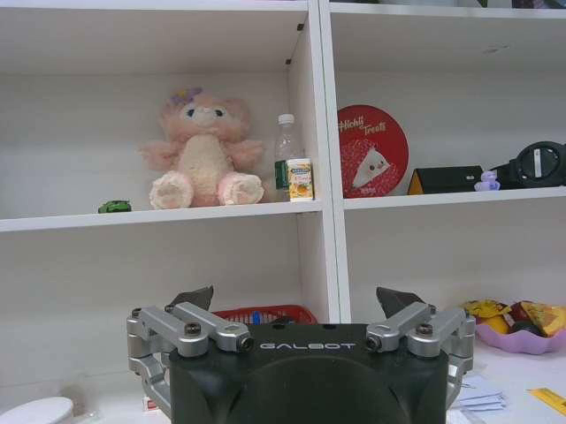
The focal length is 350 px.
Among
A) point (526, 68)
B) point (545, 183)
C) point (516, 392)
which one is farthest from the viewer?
point (526, 68)

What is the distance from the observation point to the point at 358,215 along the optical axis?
2.798 feet

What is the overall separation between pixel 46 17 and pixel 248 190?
43.3cm

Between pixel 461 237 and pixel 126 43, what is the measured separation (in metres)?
0.885

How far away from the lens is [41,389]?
0.703 metres

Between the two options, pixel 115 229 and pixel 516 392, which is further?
pixel 115 229

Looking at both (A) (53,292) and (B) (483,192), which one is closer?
(B) (483,192)

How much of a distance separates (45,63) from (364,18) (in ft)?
2.104

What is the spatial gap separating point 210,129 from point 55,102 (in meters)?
0.369

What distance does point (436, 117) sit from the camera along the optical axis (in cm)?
88.3

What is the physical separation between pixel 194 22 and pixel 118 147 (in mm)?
330

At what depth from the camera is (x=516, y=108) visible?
36.08 inches

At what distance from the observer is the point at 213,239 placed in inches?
31.62

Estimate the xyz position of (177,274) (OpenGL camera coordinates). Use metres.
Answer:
(-0.233, -0.137, -0.790)

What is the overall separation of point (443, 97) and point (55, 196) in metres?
0.963

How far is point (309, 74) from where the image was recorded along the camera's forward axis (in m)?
0.619

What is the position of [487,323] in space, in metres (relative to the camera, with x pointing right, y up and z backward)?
(0.474, -0.249, -0.780)

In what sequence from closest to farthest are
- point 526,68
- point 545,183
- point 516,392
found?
1. point 516,392
2. point 545,183
3. point 526,68

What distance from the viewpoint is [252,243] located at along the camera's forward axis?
32.12 inches

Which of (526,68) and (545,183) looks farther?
(526,68)

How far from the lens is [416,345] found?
0.122 metres

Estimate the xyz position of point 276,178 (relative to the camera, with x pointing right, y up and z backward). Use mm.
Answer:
(-6, 71, -691)
